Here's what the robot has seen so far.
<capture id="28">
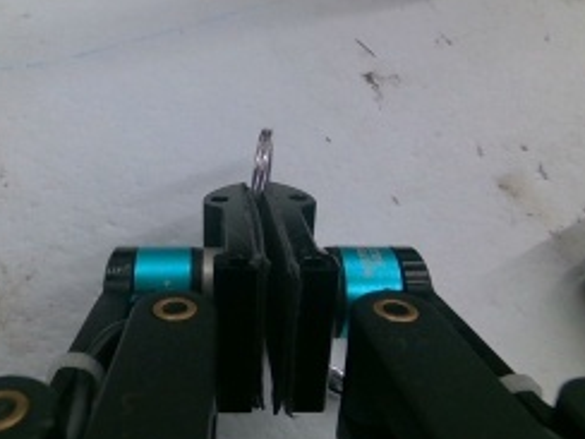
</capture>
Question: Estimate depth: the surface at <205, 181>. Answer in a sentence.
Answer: The camera sees the surface at <205, 181> at a depth of 125 mm.

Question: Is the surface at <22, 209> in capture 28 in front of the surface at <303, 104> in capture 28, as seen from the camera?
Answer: yes

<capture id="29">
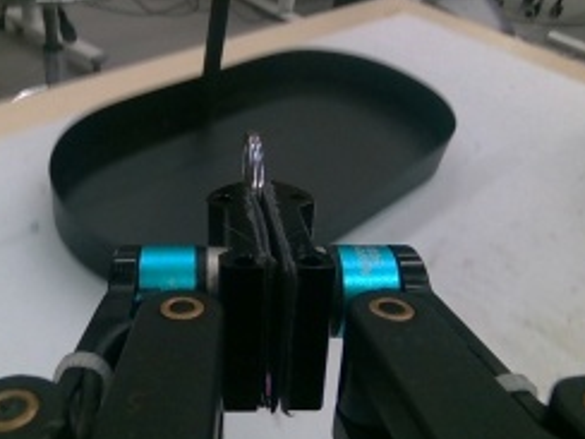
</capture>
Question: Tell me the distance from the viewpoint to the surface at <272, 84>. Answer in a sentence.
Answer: The photo places the surface at <272, 84> at a depth of 426 mm.

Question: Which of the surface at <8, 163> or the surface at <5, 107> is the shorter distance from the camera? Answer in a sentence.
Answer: Of the surface at <8, 163> and the surface at <5, 107>, the lower depth value goes to the surface at <8, 163>.

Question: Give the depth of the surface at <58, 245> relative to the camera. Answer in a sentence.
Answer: In this image, the depth of the surface at <58, 245> is roughly 255 mm.

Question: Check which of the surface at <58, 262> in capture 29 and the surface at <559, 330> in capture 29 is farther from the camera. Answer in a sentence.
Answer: Checking the surface at <58, 262> in capture 29 against the surface at <559, 330> in capture 29, the farther from the camera turns out to be the surface at <559, 330> in capture 29.

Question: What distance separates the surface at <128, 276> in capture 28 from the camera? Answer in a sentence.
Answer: In camera coordinates, the surface at <128, 276> in capture 28 has a depth of 80 mm.

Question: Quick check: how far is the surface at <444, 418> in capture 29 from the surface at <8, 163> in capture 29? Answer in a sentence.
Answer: A straight line from the surface at <444, 418> in capture 29 to the surface at <8, 163> in capture 29 would be 310 mm long.

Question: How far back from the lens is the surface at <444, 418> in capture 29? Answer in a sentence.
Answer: The camera sees the surface at <444, 418> in capture 29 at a depth of 57 mm.

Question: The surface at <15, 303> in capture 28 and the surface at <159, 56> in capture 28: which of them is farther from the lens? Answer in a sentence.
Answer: Measured from the camera, the farther of the surface at <15, 303> in capture 28 and the surface at <159, 56> in capture 28 is the surface at <159, 56> in capture 28.

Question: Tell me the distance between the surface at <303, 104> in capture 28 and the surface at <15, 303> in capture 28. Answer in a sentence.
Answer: The vector from the surface at <303, 104> in capture 28 to the surface at <15, 303> in capture 28 has a length of 93 mm.

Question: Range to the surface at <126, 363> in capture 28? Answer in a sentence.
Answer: The camera sees the surface at <126, 363> in capture 28 at a depth of 60 mm.

